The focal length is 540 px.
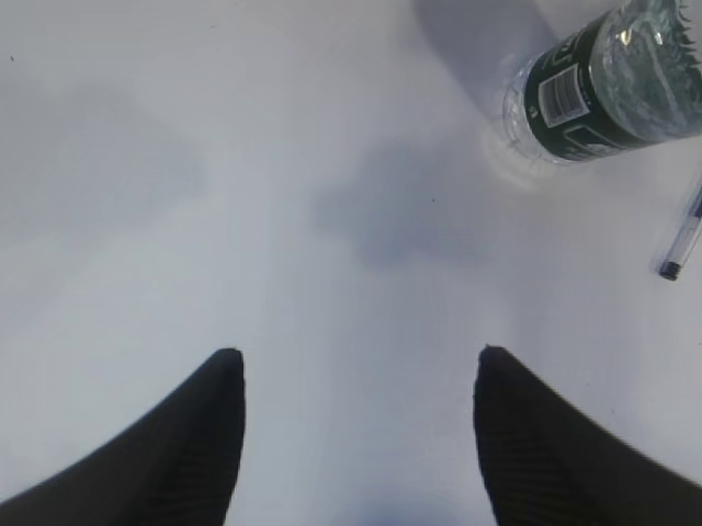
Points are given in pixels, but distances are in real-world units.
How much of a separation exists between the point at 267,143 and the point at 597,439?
0.21 meters

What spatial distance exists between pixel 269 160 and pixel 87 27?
98 millimetres

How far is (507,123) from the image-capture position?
0.28 metres

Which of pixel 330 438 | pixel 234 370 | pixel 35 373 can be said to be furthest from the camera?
pixel 330 438

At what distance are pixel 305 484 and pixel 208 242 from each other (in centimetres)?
12.8

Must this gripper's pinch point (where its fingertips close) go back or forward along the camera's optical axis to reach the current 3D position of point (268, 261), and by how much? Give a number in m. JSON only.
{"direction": "forward", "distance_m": 0.142}

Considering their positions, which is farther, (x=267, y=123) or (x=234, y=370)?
(x=267, y=123)

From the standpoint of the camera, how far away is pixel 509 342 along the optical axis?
28.8cm

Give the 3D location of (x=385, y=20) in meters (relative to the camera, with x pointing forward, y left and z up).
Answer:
(0.271, -0.017, 0.113)

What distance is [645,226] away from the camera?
303 mm

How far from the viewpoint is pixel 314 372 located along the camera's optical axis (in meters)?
0.27

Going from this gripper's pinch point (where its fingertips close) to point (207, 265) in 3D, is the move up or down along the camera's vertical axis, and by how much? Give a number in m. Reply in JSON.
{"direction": "up", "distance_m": 0.022}

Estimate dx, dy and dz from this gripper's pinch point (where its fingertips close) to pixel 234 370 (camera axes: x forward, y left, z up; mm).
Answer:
(-14, 25, 7)

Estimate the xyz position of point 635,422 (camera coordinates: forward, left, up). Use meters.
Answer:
(0.304, -0.159, -0.099)

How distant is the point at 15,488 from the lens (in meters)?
0.24

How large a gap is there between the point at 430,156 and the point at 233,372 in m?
0.20

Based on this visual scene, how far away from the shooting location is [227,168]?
0.844 ft

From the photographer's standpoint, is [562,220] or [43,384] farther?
[562,220]

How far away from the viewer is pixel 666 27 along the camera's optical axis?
0.17m

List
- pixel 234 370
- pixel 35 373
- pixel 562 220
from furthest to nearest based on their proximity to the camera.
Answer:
pixel 562 220, pixel 35 373, pixel 234 370

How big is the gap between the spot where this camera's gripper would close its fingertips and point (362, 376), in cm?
15.6

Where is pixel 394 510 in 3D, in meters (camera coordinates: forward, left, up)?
(0.277, -0.022, -0.135)

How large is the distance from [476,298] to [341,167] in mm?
99

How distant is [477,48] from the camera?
281mm

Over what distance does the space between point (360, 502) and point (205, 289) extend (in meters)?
0.13

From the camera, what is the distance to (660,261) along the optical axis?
30.6 cm
